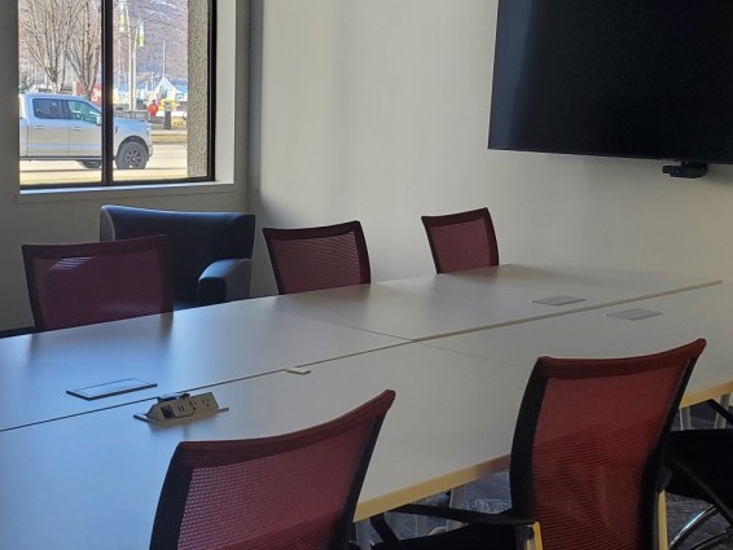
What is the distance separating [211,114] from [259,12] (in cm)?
78

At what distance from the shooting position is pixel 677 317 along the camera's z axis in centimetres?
400

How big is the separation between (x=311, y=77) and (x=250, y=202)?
3.45ft

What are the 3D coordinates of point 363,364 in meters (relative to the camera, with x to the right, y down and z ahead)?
(-0.01, 0.25, 3.19)

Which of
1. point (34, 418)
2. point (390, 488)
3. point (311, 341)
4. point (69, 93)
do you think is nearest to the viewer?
point (390, 488)

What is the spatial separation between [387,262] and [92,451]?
4756 mm

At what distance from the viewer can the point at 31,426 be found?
2.55 meters

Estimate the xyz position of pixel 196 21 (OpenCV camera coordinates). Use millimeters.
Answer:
(-1160, -1729, 7751)

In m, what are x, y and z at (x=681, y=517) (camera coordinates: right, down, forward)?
(1.17, 0.90, 4.34)

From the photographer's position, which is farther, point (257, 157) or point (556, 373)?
point (257, 157)

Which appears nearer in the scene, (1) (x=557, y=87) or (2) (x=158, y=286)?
(2) (x=158, y=286)

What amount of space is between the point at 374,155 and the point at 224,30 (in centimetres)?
154

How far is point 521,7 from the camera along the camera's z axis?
6.03 m

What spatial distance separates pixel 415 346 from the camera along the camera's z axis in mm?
3439

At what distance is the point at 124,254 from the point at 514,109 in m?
2.84

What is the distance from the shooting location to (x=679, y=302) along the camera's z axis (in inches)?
171

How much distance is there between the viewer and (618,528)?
256cm

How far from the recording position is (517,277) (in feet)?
16.0

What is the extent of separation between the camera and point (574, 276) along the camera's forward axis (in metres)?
4.93

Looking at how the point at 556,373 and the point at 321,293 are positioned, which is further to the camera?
the point at 321,293

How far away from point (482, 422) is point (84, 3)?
206 inches

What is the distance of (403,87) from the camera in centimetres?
683

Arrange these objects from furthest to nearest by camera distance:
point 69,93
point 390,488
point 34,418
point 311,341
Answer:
point 69,93 > point 311,341 > point 34,418 > point 390,488
